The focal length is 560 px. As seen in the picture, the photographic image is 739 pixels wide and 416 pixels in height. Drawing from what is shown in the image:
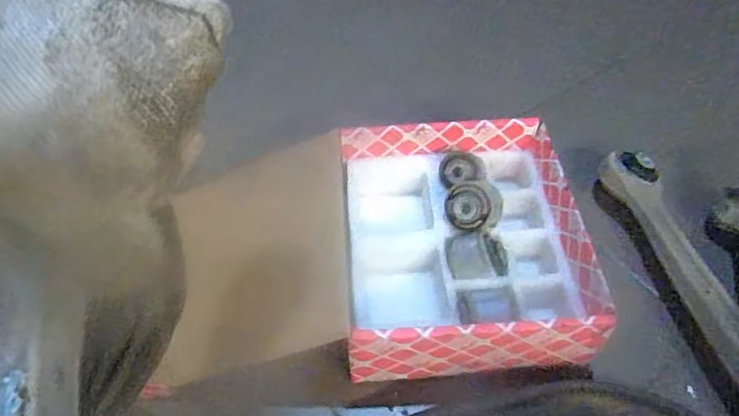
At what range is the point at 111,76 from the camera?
0.127 m

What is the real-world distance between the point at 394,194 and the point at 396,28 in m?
0.916

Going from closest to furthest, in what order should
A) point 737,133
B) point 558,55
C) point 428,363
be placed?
point 428,363, point 737,133, point 558,55

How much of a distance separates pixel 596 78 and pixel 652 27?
164 mm

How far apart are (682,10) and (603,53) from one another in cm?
18.9

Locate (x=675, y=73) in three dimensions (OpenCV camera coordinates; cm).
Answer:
(71.2, -31.3, 130.8)

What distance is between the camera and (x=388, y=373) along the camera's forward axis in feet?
1.652

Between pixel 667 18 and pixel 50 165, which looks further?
pixel 667 18

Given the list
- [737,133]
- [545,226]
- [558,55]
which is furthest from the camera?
[558,55]

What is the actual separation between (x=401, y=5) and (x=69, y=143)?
1.436 meters

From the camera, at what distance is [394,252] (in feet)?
1.872

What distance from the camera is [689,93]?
1.299 meters

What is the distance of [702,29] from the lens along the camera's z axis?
124.3cm

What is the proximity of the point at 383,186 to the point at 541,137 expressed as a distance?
0.590ft

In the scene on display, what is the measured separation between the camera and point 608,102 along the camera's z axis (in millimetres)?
1403

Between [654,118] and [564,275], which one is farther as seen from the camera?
[654,118]

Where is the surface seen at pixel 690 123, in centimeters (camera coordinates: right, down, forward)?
(75.4, -19.9, 132.1)

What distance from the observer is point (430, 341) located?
1.477ft

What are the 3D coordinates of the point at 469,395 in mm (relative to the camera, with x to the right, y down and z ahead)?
(89, 168, 503)

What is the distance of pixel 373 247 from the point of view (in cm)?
57.3

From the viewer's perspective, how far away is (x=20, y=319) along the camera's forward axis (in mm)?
129

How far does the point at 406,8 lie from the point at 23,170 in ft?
4.759
